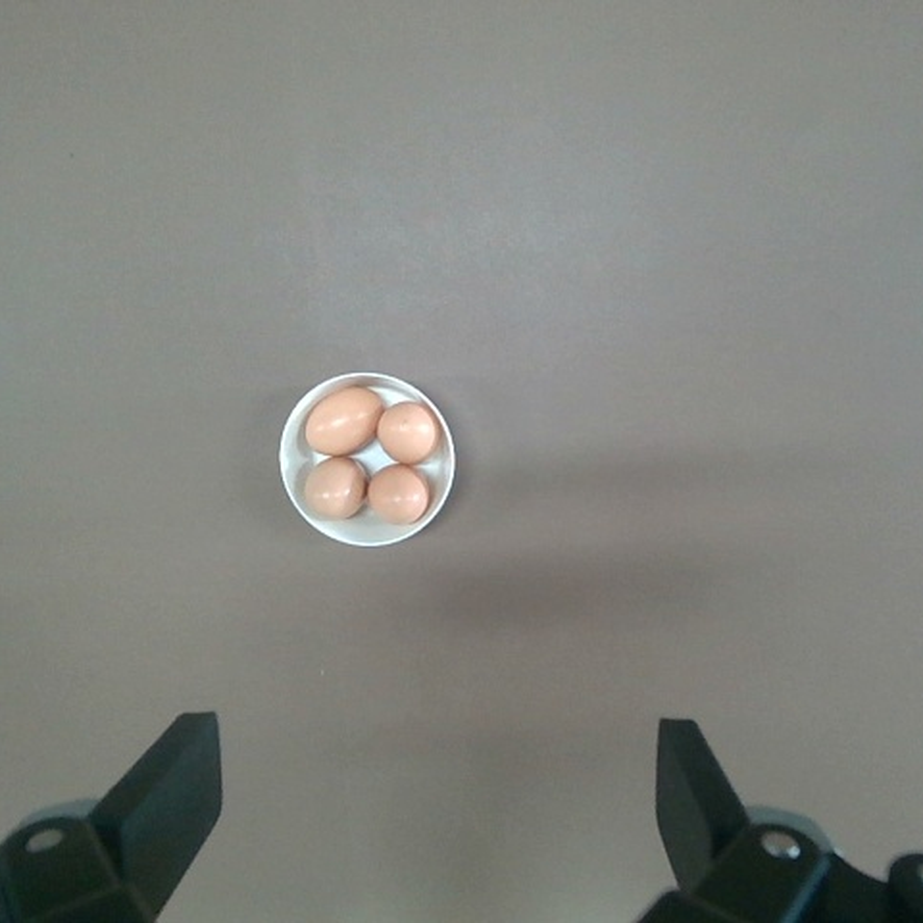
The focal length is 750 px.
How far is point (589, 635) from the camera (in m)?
0.569
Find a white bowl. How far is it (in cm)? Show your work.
Pixel: (364, 529)
Edges: (281, 459), (454, 459)
Size in the image = 454 − 281 = 173 px
Real size ≈ 11.9 cm
Distance from the camera = focal length × real size ÷ size in the image = 750 × 11.9 ÷ 173 = 51.6 cm
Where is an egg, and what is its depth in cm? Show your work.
Pixel: (343, 422)
Edges: (331, 454), (354, 386)
Size in the image = √((354 − 331)² + (454 − 386)²) = 72 px
Real size ≈ 4.9 cm
Distance from the camera = focal length × real size ÷ size in the image = 750 × 4.9 ÷ 72 = 51.0 cm
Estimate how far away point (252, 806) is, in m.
0.600
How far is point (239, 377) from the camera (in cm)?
54.2
